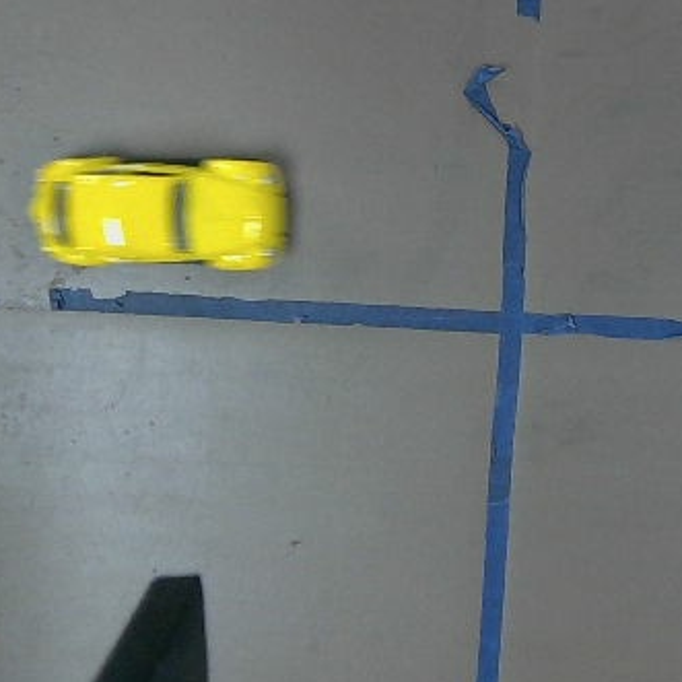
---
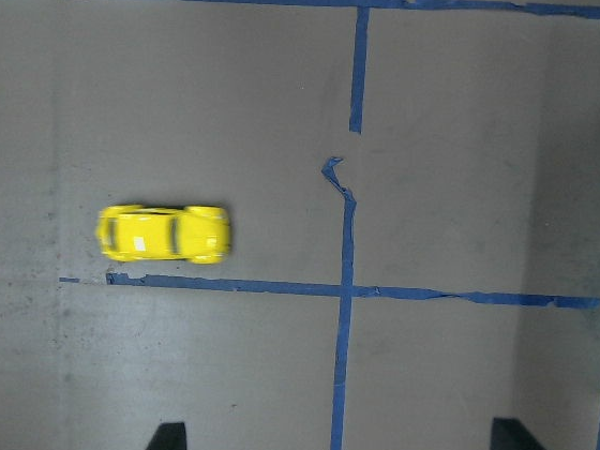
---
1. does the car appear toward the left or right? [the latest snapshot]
left
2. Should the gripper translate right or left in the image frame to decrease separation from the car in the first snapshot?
left
